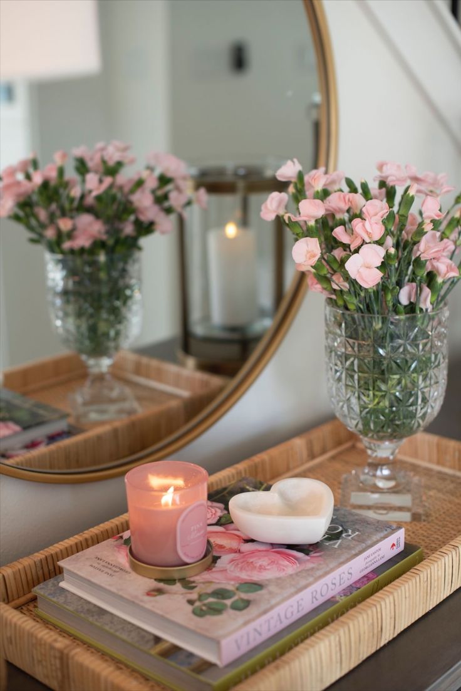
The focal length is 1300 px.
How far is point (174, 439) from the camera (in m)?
1.395
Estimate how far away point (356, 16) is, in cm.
146.5
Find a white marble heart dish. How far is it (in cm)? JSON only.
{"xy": [285, 512], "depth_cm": 120.4}
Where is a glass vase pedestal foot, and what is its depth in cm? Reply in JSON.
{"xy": [383, 493], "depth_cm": 136.9}
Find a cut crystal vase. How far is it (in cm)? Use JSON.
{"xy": [385, 398], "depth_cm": 129.5}
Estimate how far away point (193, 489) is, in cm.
112.8
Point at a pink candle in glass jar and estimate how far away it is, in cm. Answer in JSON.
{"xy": [168, 512], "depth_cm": 111.5}
